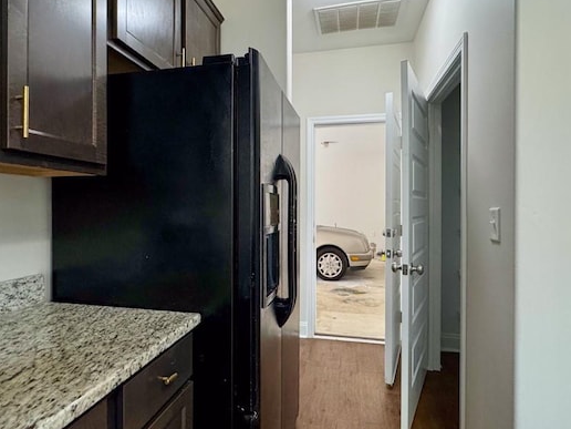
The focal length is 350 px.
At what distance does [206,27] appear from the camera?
201 cm

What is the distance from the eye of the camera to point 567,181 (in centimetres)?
116

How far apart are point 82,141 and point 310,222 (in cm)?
235

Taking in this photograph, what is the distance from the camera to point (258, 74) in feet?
3.82

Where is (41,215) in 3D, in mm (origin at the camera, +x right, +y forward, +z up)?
(-901, 1272, -4)

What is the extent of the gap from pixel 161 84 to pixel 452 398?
8.25 feet

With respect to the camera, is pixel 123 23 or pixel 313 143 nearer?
pixel 123 23

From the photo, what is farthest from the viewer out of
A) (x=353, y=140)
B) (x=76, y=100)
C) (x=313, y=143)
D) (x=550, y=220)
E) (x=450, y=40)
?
(x=353, y=140)

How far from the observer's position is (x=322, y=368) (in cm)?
269

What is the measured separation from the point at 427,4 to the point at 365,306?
126 inches

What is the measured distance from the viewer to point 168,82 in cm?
116

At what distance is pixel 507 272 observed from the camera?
1.28m

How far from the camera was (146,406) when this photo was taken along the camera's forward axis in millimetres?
878

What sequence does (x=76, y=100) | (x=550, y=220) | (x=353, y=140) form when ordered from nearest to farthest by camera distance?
1. (x=76, y=100)
2. (x=550, y=220)
3. (x=353, y=140)

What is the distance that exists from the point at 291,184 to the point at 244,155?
39 centimetres

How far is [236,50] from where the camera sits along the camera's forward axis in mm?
2211

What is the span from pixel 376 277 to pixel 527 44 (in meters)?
5.17

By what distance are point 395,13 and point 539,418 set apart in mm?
2643

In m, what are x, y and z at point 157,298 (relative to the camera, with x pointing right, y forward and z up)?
(-0.43, 1.19, -0.28)

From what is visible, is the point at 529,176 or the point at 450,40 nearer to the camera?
the point at 529,176

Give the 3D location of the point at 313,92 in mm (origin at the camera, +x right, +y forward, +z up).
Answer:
(261, 3290, 1146)

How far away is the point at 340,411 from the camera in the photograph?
7.07ft

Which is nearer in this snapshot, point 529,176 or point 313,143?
point 529,176
